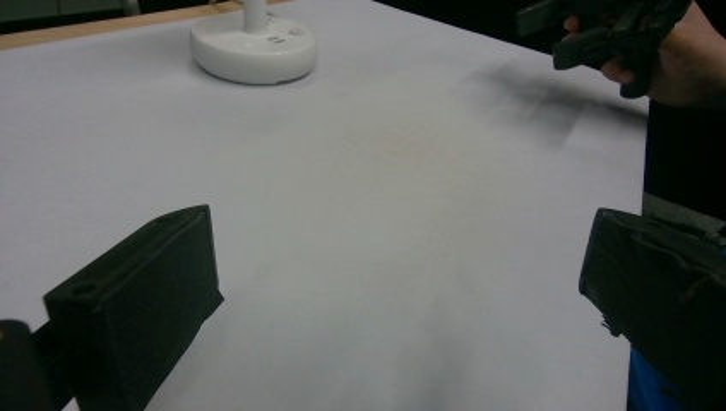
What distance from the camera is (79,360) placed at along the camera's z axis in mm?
59

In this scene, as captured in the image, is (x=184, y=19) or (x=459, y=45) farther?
(x=459, y=45)

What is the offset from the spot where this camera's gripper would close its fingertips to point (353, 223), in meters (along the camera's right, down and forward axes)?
(-0.015, 0.004, 0.104)

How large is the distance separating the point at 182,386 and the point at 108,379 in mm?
91

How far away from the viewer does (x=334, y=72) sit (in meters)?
0.38

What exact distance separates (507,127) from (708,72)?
0.18m

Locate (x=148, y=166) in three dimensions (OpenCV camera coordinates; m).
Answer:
(-0.133, -0.024, 0.230)

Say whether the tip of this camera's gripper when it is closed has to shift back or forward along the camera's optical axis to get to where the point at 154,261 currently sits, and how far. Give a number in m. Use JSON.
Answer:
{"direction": "back", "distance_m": 0.044}

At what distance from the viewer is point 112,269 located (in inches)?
2.51

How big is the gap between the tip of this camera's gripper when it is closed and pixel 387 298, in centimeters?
7.9

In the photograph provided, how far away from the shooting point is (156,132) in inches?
10.16

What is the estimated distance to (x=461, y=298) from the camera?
0.19 m

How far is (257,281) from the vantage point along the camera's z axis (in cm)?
17.8

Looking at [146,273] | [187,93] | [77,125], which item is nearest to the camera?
[146,273]

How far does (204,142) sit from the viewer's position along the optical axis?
0.26 meters

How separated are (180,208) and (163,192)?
17 millimetres

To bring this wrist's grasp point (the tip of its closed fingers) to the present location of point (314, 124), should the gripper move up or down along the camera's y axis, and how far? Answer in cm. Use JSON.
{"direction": "up", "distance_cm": 7.1}

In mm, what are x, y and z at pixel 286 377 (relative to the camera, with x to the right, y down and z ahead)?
(-29, 68, 146)

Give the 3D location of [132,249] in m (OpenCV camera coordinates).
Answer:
(-0.043, 0.008, 0.070)

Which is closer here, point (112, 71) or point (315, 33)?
point (112, 71)

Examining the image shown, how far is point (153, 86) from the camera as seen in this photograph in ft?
1.01

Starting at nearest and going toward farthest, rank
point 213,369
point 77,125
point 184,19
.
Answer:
point 213,369, point 77,125, point 184,19

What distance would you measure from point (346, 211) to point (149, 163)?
0.421ft

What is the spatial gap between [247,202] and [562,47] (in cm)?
27.7

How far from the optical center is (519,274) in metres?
0.20

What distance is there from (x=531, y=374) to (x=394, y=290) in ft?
0.23
